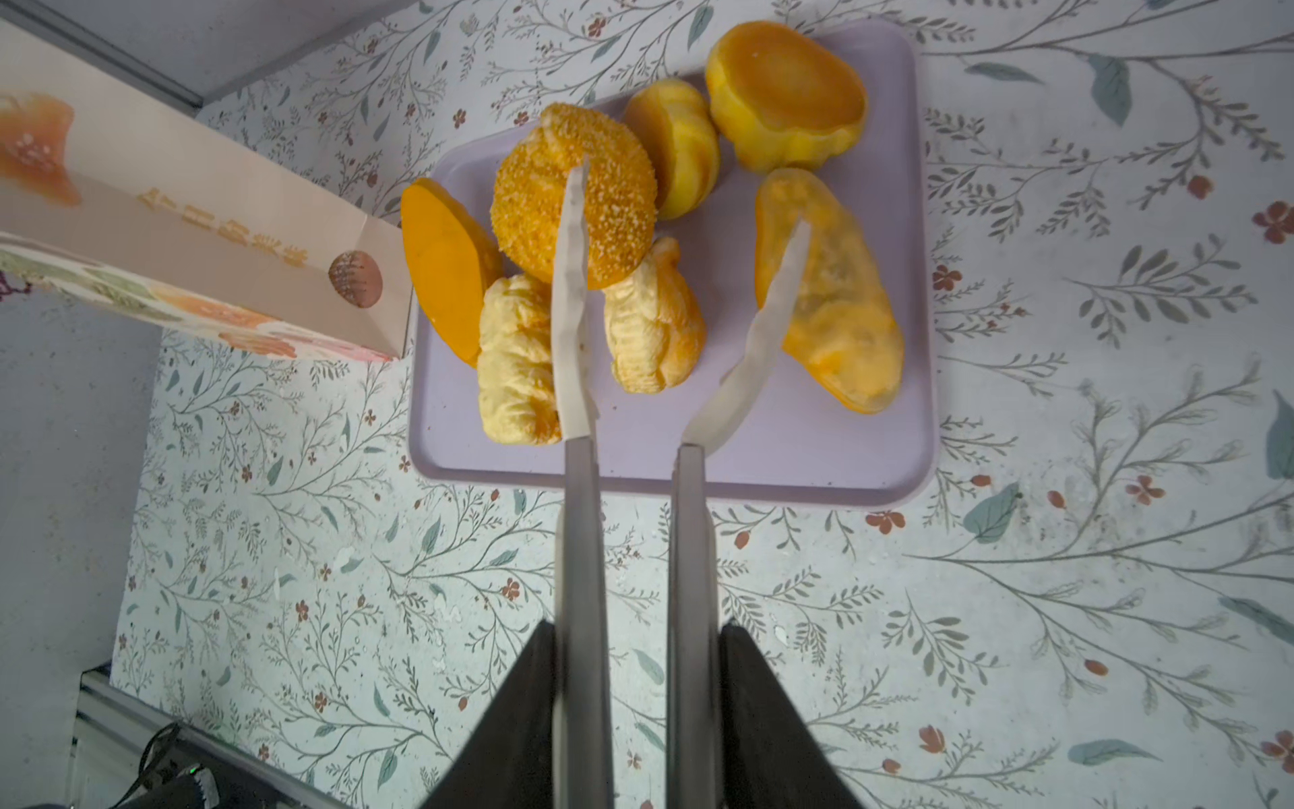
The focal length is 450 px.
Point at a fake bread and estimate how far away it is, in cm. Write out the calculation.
Position in the image: (651, 322)
Edge pixels: (633, 271), (672, 387)
Span in the image = √((672 − 633)² + (387 − 271)²) = 122 px
Actual span ≈ 6.4 cm
Distance = focal length × actual span ÷ span in the image = 450 × 6.4 ÷ 122 = 23.6 cm
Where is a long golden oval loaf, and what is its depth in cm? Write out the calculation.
Position in the image: (840, 322)
Edge pixels: (768, 175), (875, 413)
Span in the image = √((875 − 768)² + (413 − 175)²) = 261 px
Actual span ≈ 13.1 cm
Distance = focal length × actual span ÷ span in the image = 450 × 13.1 ÷ 261 = 22.6 cm
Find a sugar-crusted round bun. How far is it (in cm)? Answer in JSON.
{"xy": [539, 203], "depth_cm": 23.0}
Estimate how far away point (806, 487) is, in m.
0.26
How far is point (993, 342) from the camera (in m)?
0.24
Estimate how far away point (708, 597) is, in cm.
8.8
